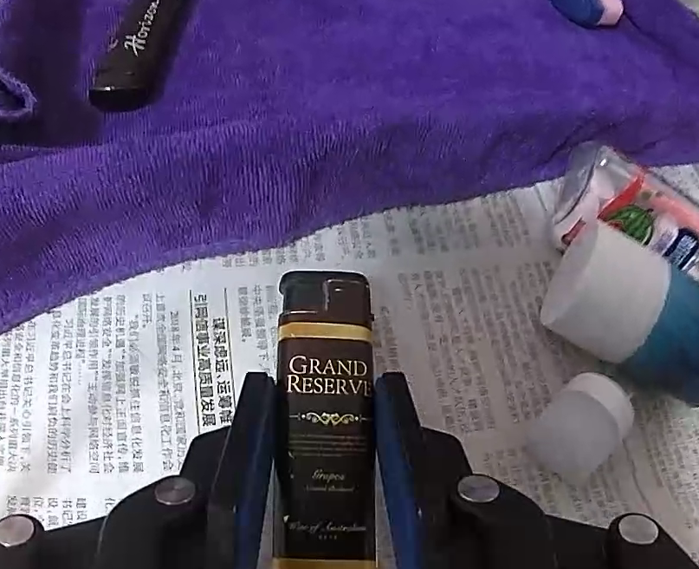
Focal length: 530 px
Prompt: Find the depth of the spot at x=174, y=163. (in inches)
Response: 5

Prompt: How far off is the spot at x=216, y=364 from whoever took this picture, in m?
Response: 0.14

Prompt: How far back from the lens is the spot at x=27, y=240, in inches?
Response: 5

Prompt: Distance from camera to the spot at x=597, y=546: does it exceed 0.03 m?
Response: Yes

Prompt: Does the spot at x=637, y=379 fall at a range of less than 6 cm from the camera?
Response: No

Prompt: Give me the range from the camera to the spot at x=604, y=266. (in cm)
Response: 13

